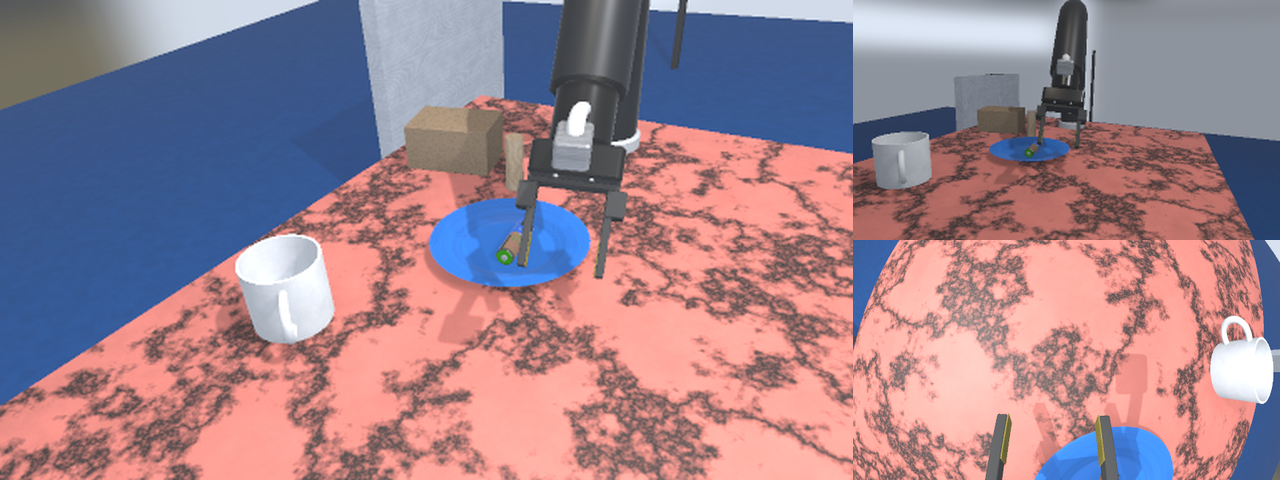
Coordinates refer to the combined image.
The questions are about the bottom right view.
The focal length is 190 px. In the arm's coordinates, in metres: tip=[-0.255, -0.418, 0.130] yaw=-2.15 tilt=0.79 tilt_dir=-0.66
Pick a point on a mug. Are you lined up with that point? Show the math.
Mug: pixel (1240, 364)
Spot straight below the gripper: (1049, 406)
Gap right in the image ≈ 0.233 m
Gap up in the image ≈ 0.052 m
Image right, in the arm's axes = (cos(yaw), sin(yaw)) = (cos(-2.15), sin(-2.15)) = (-0.547, -0.837)
Image up, in the arm's axes = (-sin(yaw), cos(yaw)) = (0.837, -0.547)
Move = gap right * image right + gap up * image up = 0.233 * (-0.547, -0.837) + 0.052 * (0.837, -0.547) = (-0.084, -0.223) m
Goal = tip + move = (-0.255, -0.418) + (-0.084, -0.223) = (-0.339, -0.641) m
Distance to move = sqrt((-0.084)^2 + (-0.223)^2) = 0.238 m
Lined up (within 0.02 m)? 0.238 >= 0.02, so no
